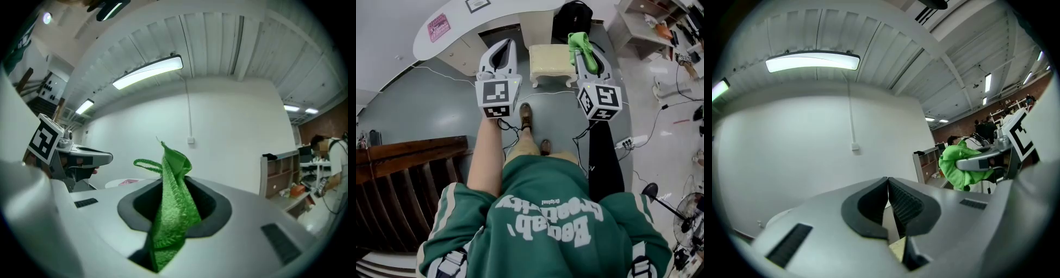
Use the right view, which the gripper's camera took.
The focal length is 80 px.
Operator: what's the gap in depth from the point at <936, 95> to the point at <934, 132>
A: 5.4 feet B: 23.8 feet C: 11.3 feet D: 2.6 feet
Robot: C
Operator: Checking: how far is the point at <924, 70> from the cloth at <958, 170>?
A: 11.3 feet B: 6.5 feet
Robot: B
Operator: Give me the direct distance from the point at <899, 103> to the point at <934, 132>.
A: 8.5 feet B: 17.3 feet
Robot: B
